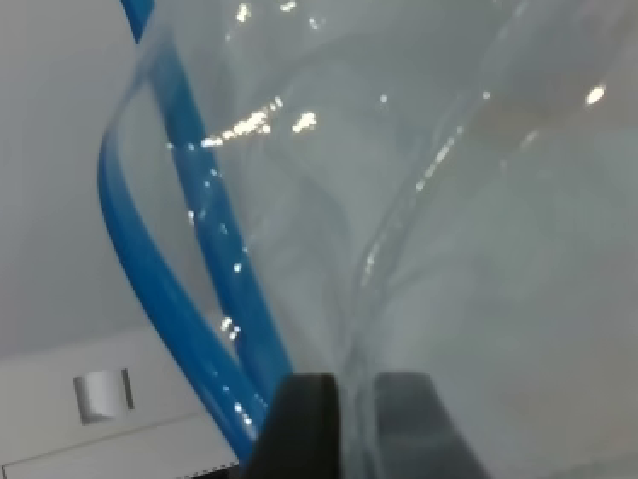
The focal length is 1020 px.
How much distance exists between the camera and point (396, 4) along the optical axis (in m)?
0.398

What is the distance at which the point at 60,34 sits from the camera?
795 mm

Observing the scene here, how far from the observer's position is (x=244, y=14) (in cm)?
39.1

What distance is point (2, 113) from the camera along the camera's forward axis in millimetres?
819

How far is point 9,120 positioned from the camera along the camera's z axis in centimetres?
82.4
